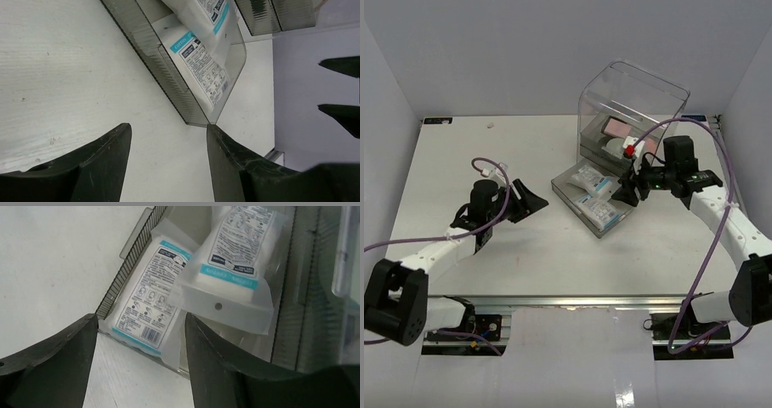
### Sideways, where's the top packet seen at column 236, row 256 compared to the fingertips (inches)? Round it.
right 4 inches

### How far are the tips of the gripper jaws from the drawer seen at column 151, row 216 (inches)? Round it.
roughly 8 inches

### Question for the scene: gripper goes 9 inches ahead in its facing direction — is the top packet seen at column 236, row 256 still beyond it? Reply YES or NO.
NO

